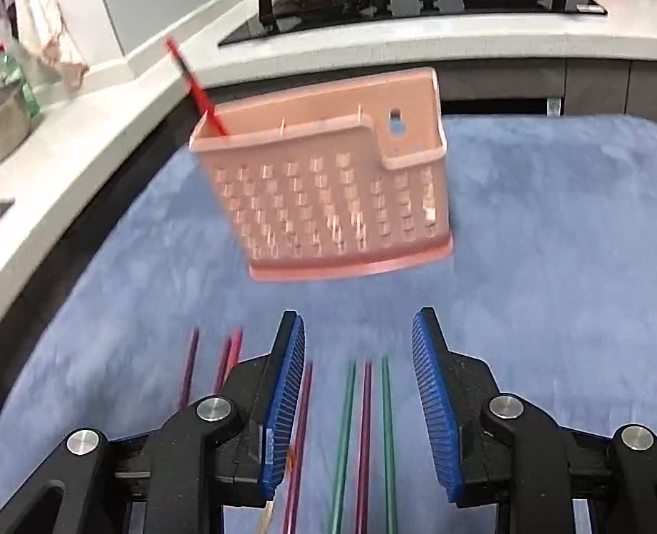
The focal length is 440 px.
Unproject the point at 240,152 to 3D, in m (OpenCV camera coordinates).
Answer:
(-0.064, -0.081, 0.306)

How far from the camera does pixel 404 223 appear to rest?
1.138 ft

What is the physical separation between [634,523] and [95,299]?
0.50 metres

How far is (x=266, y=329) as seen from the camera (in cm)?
36.7

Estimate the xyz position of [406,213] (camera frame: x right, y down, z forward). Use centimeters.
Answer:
(6.1, -4.1, 33.9)

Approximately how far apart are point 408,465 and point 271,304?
0.18 m

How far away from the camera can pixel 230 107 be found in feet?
1.13

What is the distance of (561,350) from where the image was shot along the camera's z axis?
286 mm

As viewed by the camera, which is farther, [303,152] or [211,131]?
[211,131]

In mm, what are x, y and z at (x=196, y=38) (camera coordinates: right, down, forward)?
(-326, -533, 920)

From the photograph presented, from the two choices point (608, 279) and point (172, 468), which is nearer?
point (172, 468)

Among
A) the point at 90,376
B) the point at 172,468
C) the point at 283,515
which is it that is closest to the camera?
the point at 172,468

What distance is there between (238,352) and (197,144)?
169 millimetres

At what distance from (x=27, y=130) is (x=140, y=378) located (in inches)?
27.71

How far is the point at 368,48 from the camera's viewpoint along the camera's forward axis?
642 millimetres

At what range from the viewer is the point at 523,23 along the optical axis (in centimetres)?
59.1

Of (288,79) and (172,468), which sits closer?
(172,468)

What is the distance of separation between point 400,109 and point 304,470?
27.9 cm

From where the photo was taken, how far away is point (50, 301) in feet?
1.67

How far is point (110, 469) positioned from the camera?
70 mm

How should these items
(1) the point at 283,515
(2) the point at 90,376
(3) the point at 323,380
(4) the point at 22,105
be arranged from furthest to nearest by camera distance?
1. (4) the point at 22,105
2. (2) the point at 90,376
3. (3) the point at 323,380
4. (1) the point at 283,515

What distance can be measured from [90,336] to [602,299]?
47.4 cm

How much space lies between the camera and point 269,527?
25.4cm
